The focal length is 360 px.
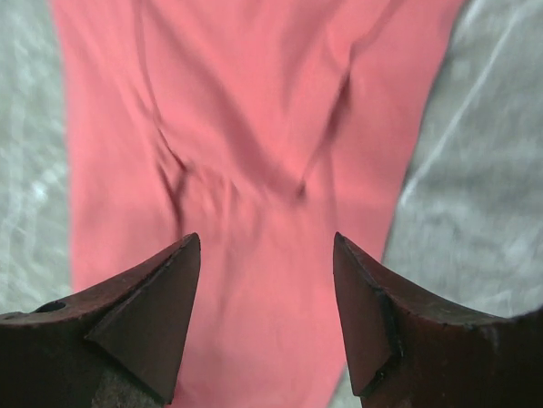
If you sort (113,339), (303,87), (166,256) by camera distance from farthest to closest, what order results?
(303,87)
(166,256)
(113,339)

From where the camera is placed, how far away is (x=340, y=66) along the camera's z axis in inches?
7.91

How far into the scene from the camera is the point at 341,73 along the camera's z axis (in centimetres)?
20.2

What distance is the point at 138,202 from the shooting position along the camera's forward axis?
28.0 cm

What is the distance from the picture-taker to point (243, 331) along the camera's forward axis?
0.282 m

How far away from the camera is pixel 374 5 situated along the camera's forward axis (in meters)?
0.186

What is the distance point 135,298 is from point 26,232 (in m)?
0.322

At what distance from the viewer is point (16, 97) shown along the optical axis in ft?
0.946

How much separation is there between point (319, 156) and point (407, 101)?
5.9 cm

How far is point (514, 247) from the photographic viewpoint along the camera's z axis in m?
0.200

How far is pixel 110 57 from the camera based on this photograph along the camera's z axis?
0.248m

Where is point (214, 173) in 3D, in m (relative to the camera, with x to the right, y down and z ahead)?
(-0.040, -0.021, 0.250)

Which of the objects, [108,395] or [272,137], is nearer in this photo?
[108,395]

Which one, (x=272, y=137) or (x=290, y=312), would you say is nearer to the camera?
(x=272, y=137)

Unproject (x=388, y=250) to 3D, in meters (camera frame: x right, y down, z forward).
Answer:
(0.075, 0.030, 0.226)

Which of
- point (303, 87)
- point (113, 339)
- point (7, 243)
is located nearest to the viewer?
point (113, 339)

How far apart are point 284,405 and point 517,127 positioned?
26.4 cm

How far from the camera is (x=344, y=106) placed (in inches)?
8.16

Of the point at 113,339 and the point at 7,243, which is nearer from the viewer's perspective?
the point at 113,339

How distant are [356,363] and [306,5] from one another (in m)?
0.184

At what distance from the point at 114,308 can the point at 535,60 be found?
0.689 ft

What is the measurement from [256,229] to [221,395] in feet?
0.552

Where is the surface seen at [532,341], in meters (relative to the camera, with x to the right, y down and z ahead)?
(0.026, 0.014, 0.035)
